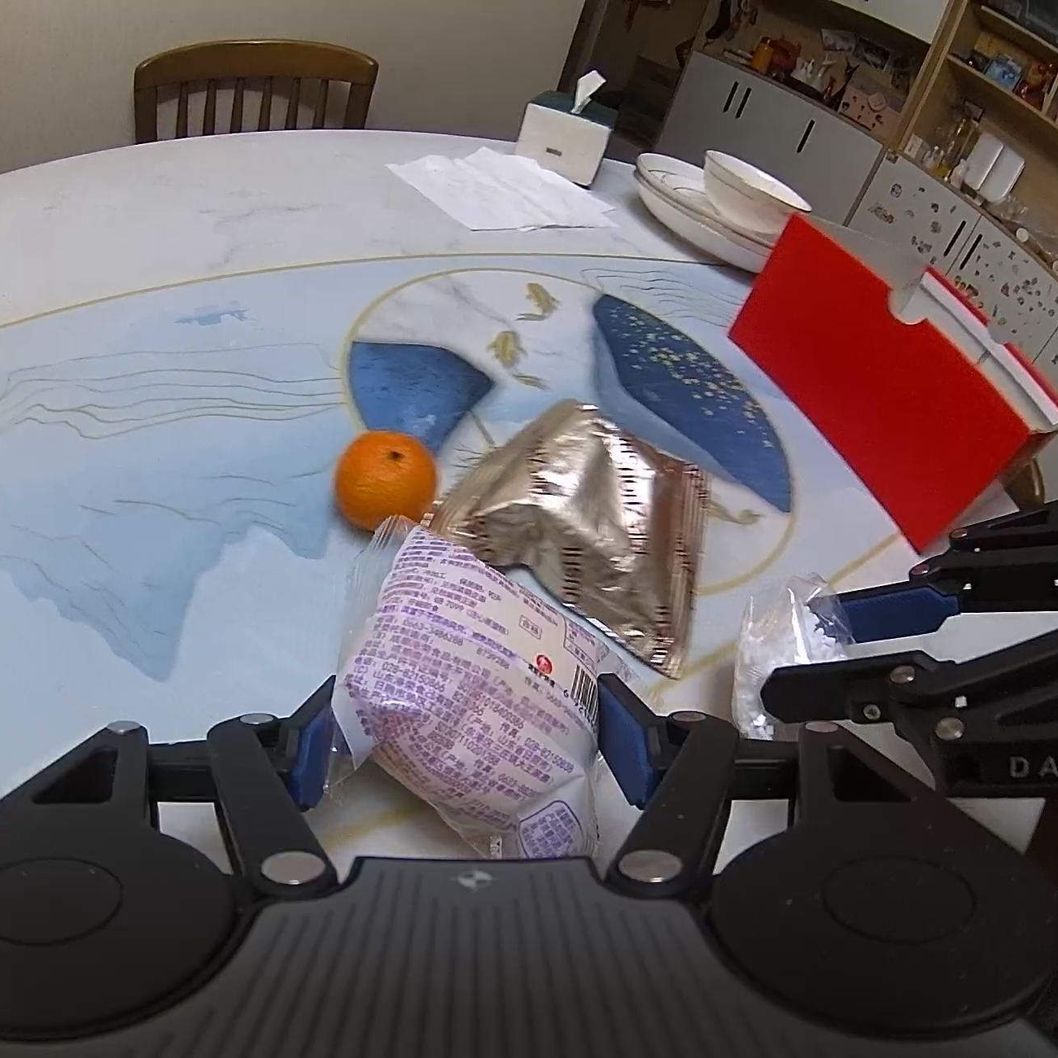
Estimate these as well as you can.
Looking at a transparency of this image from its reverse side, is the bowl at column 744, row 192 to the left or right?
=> Left
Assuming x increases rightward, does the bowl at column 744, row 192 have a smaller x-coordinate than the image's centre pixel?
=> No
